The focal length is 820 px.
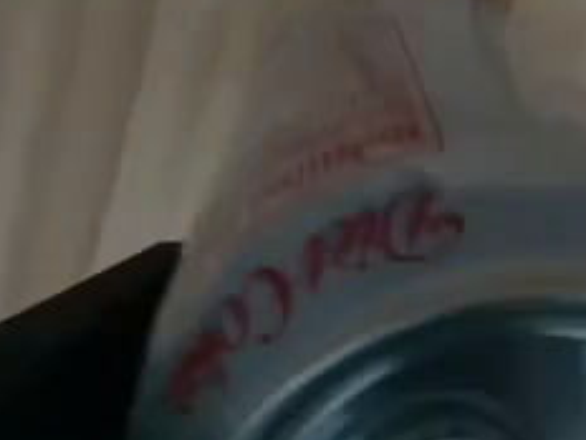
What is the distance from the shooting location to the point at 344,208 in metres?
0.076

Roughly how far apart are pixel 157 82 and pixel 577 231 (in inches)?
4.75

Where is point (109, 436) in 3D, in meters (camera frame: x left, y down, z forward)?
(0.018, 0.021, 0.087)

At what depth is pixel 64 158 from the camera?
0.592ft

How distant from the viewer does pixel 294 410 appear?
2.71 inches

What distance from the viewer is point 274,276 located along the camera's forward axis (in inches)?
2.94

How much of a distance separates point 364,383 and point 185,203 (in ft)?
0.392

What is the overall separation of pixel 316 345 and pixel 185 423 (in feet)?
0.048

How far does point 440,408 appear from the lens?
0.227 feet

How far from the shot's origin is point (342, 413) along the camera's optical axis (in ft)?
0.228

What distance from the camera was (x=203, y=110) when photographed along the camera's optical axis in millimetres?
175

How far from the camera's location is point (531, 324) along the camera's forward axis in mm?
66

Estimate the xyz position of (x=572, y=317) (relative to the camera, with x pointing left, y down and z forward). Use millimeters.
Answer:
(-23, 8, 65)

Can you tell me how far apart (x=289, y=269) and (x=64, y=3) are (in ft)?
0.376

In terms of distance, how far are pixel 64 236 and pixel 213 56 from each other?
0.169 feet

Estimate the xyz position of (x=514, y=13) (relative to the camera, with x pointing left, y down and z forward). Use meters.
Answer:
(-0.046, -0.043, 0.163)

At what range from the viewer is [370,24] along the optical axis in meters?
0.144

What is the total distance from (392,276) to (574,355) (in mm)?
17
